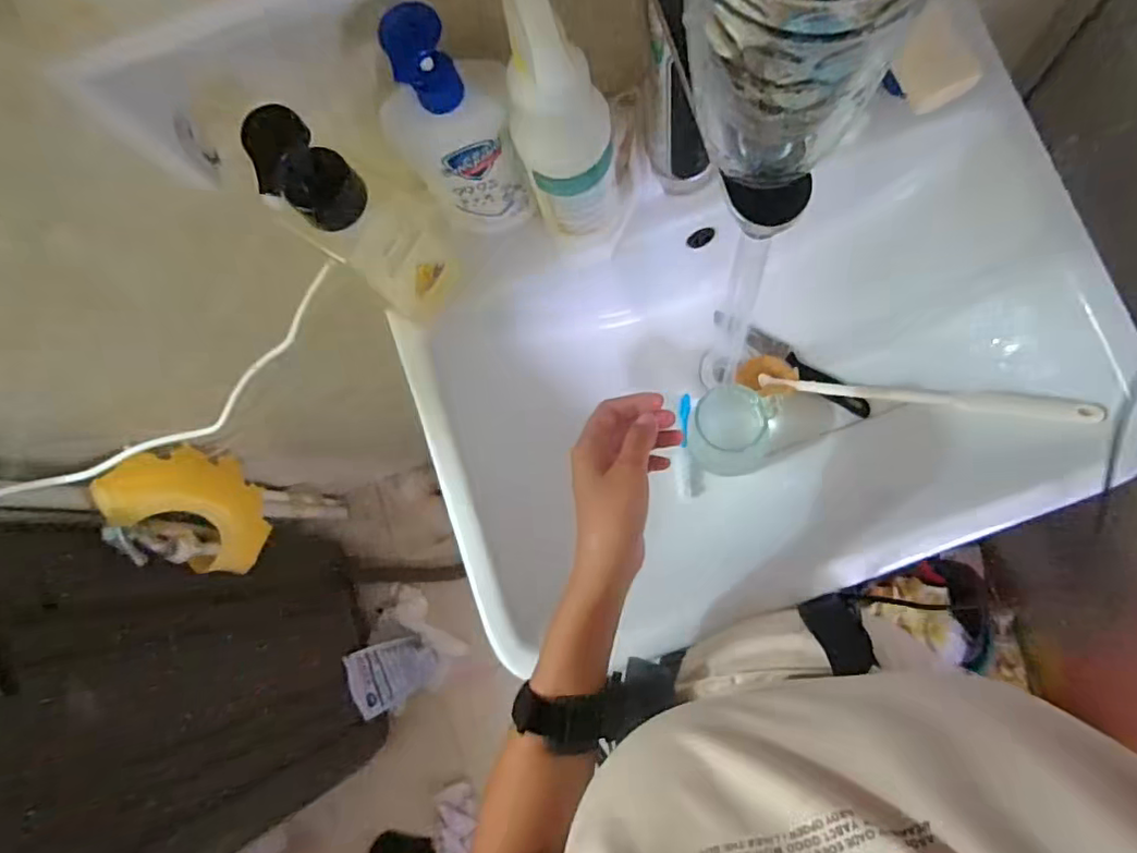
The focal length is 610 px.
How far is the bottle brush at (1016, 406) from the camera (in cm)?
59.8
